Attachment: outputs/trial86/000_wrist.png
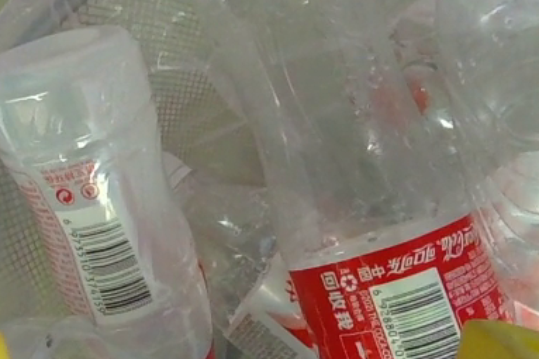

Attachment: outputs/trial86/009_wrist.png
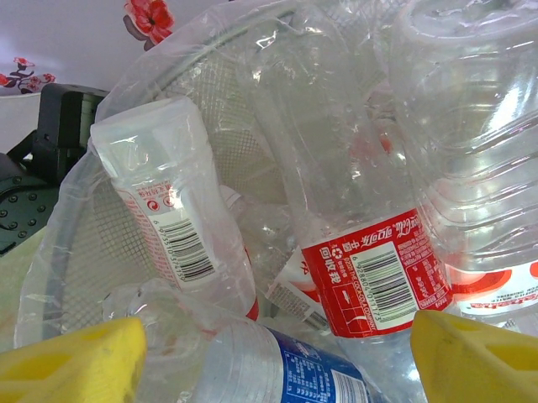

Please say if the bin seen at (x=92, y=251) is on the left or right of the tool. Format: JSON {"estimate": "left"}
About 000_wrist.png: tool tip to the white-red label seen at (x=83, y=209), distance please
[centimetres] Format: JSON {"estimate_cm": 9.1}
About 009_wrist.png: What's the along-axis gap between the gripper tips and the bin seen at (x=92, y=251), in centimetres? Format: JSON {"estimate_cm": 7.2}
